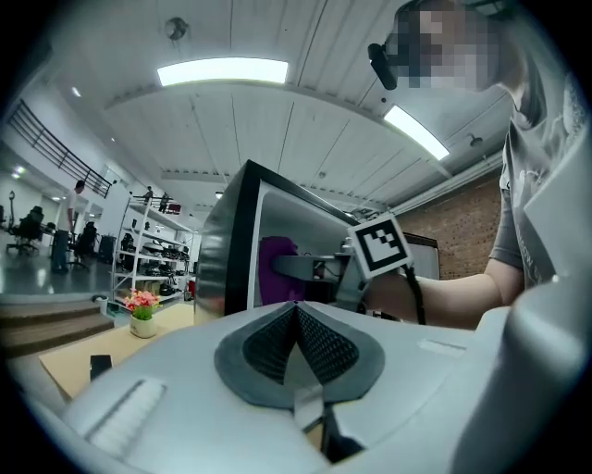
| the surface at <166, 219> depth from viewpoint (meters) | 2.31 |
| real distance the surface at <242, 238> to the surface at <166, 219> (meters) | 3.47 |
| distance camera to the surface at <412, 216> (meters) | 2.80 |
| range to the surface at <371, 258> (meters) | 0.15 |
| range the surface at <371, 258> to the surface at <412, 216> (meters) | 3.84 |
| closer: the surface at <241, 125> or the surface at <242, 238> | surface at <242, 238> |
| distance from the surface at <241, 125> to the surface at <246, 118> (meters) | 0.15 |
